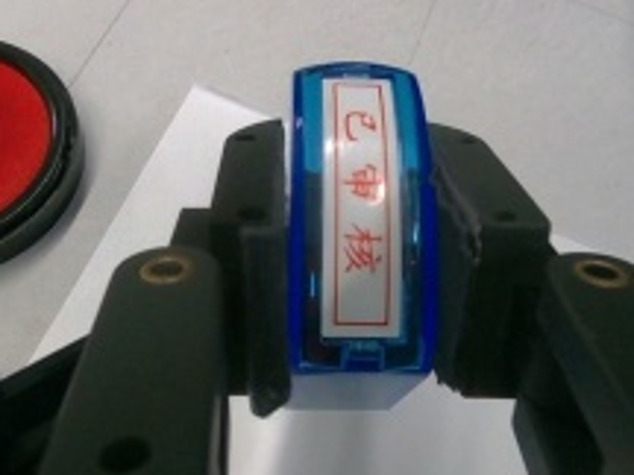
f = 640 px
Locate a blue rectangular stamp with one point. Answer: [359, 238]
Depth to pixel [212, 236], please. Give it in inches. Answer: Around 3 inches.
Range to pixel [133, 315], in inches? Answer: Around 3 inches.
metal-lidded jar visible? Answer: No.
